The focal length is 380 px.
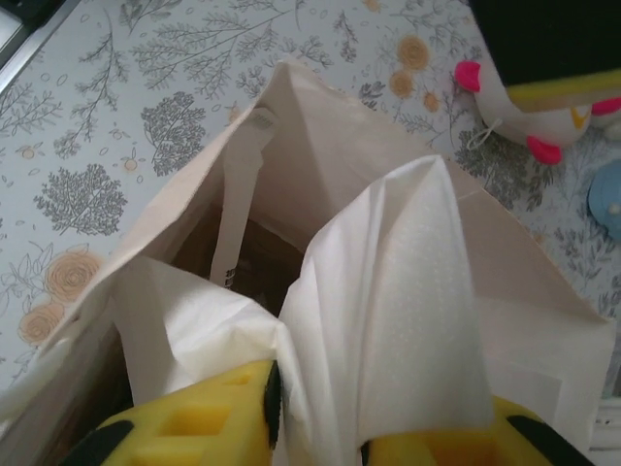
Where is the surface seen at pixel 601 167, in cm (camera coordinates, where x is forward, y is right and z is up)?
(48.5, 37.2, 8.4)

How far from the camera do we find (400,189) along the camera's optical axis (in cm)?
7.7

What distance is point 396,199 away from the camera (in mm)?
77

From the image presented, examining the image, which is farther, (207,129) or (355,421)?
(207,129)

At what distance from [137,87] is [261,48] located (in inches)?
4.64

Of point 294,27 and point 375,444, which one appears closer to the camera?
point 375,444

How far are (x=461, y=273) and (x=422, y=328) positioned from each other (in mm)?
12

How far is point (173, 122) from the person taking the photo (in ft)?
1.060

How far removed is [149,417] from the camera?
0.064 m

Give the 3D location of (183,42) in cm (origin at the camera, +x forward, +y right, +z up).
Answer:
(33.1, -11.4, 16.8)

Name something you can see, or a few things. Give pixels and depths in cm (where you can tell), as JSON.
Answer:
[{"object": "white napkin", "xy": [398, 311], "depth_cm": 7.1}, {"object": "white paper strip", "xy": [238, 208]}, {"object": "paper bag", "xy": [543, 321]}]

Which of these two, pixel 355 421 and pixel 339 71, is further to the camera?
pixel 339 71

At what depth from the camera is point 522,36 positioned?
0.070 meters

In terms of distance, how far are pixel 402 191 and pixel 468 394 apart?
0.039 m

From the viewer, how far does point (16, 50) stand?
291 millimetres

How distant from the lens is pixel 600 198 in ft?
1.477

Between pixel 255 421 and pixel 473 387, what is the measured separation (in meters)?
0.038

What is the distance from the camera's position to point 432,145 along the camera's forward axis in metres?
0.407
